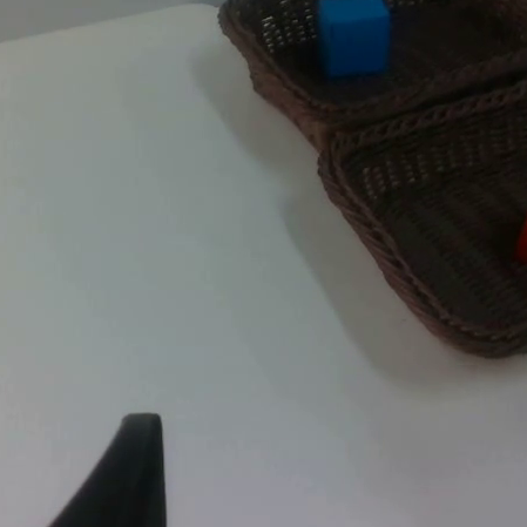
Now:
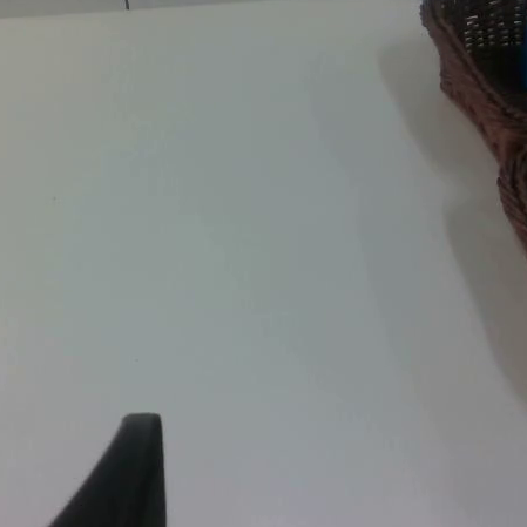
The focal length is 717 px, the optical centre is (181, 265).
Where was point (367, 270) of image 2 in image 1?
[219, 278]
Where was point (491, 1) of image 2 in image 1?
[281, 1]
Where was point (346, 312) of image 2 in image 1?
[206, 324]
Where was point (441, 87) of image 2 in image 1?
[254, 89]
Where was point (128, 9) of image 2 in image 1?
out of view
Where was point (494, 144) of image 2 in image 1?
[311, 136]
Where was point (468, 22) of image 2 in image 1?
[265, 24]
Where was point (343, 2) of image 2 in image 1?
[147, 20]
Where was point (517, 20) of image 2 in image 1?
[308, 15]
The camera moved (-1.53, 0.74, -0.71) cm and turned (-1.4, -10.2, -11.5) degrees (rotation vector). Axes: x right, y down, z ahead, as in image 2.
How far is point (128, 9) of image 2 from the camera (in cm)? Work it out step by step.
Same point in image 1: out of view, so can't triangulate
Estimated depth ≈ 75.5 cm
